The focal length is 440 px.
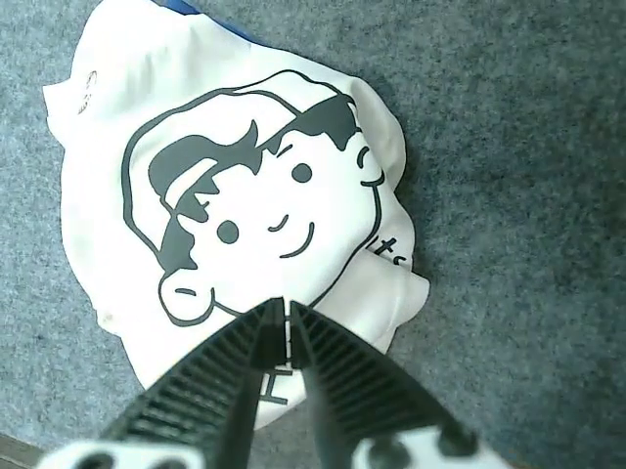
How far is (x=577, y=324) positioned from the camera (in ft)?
0.768

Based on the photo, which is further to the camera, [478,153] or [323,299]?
[478,153]

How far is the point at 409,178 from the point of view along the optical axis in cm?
24.6

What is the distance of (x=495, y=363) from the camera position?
0.796 ft

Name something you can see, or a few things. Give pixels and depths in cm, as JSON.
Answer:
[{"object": "white cartoon-face shirt", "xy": [236, 196], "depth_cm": 20.3}]

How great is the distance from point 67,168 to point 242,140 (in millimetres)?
99

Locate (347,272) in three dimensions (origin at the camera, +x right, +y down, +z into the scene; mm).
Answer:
(18, 17, 211)

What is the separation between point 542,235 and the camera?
9.24 inches

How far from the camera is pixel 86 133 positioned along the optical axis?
226 mm

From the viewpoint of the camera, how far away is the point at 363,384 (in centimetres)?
9.4

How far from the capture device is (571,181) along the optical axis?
0.230 metres

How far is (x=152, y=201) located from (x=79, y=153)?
0.050 meters

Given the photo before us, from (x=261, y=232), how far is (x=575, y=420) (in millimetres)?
197

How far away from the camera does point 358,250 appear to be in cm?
19.2

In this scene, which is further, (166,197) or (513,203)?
(513,203)

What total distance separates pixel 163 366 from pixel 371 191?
0.408 feet

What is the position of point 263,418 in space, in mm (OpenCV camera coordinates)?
(-21, 83, 200)
